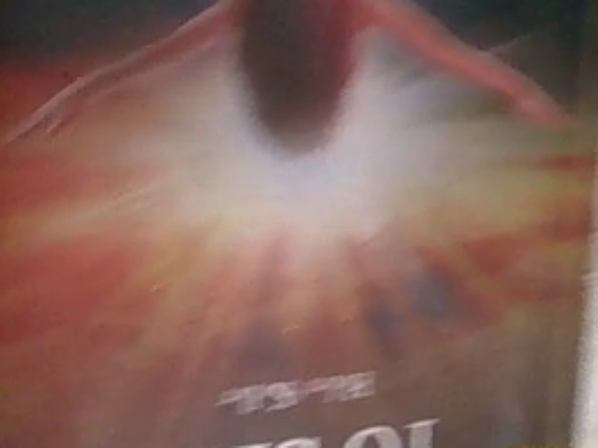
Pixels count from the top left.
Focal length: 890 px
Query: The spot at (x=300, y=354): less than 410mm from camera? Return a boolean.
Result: true
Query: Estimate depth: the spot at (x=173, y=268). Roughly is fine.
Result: 16cm
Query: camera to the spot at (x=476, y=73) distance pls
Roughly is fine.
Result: 18cm
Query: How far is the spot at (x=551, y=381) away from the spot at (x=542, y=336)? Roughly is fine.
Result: 1cm
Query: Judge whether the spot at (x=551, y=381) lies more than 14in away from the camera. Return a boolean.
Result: false
